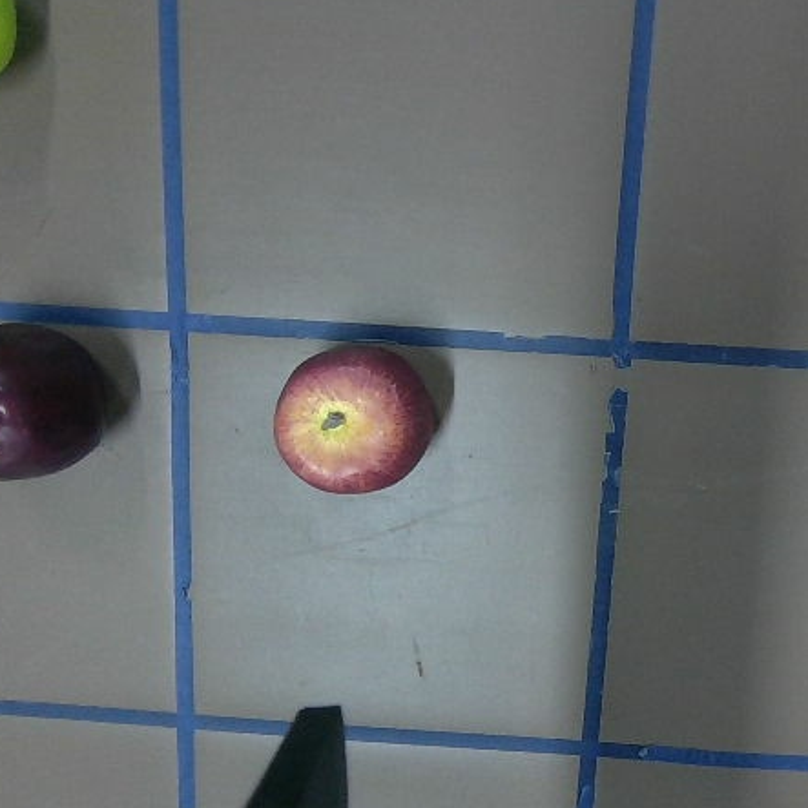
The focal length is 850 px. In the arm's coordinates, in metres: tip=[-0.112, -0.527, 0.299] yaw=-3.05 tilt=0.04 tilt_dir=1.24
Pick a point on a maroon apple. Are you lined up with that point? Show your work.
Maroon apple: at (22, 385)
Going straight down, the gripper lands at: (569, 436)
Error right in the picture ≈ -0.258 m
Error up in the picture ≈ 0.041 m
Picture right, in the arm's axes = (cos(yaw), sin(yaw)) = (cos(-3.05), sin(-3.05)) = (-0.996, -0.091)
Picture up, in the arm's axes = (-sin(yaw), cos(yaw)) = (0.091, -0.996)
Move = error right × picture right + error up × picture up = -0.258 × (-0.996, -0.091) + 0.041 × (0.091, -0.996) = (0.261, -0.017) m
Goal = tip + move = (-0.112, -0.527) + (0.261, -0.017) = (0.149, -0.544) m
Length of the move = √(0.261² + (-0.017)²) = 0.262 m
Lined up (within 0.02 m)? 0.262 ≥ 0.02, so no
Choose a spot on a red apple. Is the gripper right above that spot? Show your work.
Red apple: at (354, 424)
Going straight down, the gripper lands at: (569, 436)
Error right in the picture ≈ -0.103 m
Error up in the picture ≈ 0.018 m
Picture right, in the arm's axes = (cos(yaw), sin(yaw)) = (cos(-3.05), sin(-3.05)) = (-0.996, -0.091)
Picture up, in the arm's axes = (-sin(yaw), cos(yaw)) = (0.091, -0.996)
Move = error right × picture right + error up × picture up = -0.103 × (-0.996, -0.091) + 0.018 × (0.091, -0.996) = (0.104, -0.009) m
Goal = tip + move = (-0.112, -0.527) + (0.104, -0.009) = (-0.008, -0.536) m
Length of the move = √(0.104² + (-0.009)²) = 0.104 m
Lined up (within 0.02 m)? 0.104 ≥ 0.02, so no
